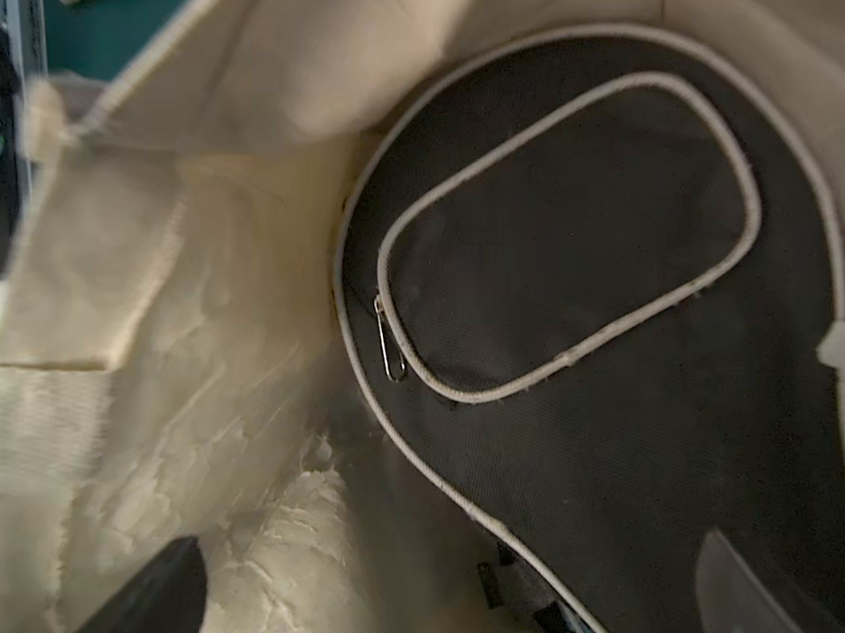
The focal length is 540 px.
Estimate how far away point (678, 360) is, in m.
0.22
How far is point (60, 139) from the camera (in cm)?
10.6
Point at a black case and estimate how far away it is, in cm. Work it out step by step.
Position in the image: (581, 243)
Edge pixels: (460, 506), (838, 239)
Span in pixels = √((838 − 460)² + (506 − 239)²) = 463 px
True span ≈ 18.4 cm
Distance = focal length × true span / span in pixels = 540 × 18.4 / 463 = 21.5 cm
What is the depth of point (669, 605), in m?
0.21
